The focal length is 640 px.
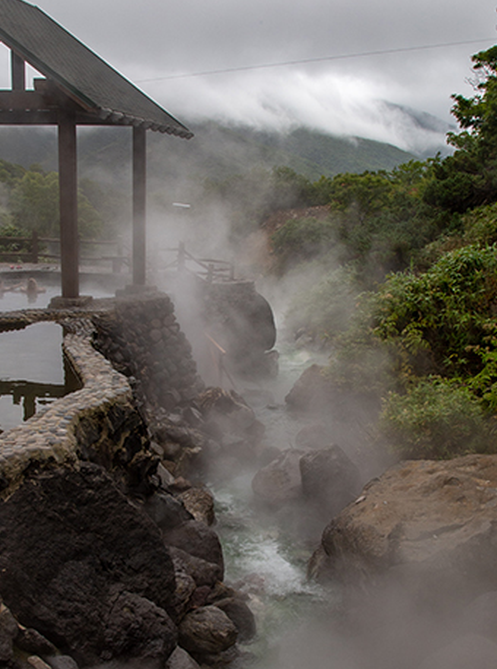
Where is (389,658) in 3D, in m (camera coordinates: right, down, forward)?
(1.65, 3.79, 7.27)

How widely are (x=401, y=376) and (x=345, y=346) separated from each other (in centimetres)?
175

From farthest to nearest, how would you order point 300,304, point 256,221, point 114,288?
point 256,221 → point 300,304 → point 114,288

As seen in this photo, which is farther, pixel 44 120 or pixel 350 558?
pixel 44 120

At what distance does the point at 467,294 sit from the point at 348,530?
6370mm

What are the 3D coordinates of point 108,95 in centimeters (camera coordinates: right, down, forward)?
(-281, -479, 1311)

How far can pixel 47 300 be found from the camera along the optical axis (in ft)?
50.9

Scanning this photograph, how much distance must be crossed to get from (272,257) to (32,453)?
3313cm

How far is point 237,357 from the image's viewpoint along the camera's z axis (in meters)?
21.3

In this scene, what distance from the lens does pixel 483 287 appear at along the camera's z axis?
1307 cm

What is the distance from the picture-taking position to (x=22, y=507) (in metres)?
5.82

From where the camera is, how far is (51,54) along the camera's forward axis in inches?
493

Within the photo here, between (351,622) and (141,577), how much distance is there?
298 cm

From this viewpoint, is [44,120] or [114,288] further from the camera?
[114,288]

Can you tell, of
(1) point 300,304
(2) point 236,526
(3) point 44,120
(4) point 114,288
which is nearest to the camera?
(2) point 236,526

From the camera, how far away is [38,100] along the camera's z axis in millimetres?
11933

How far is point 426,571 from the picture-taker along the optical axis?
297 inches

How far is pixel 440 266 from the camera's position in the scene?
46.2ft

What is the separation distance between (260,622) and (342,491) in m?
3.45

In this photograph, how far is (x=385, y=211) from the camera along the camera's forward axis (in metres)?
29.6

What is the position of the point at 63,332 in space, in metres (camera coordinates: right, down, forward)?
(-3.46, -0.03, 11.91)

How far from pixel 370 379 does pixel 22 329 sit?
6979 mm

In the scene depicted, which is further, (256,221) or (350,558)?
(256,221)
